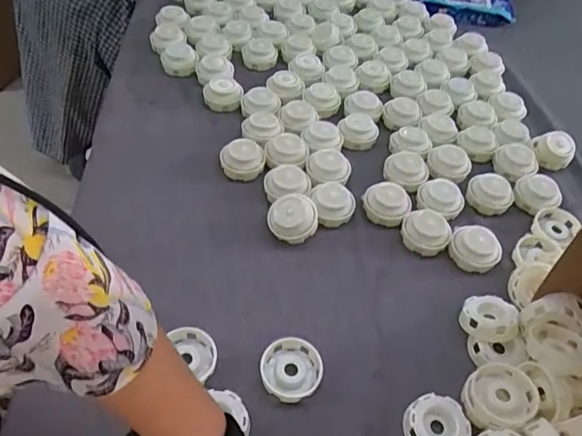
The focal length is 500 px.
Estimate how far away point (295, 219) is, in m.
0.672
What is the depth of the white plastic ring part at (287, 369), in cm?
57.0
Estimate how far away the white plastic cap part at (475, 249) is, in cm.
69.2
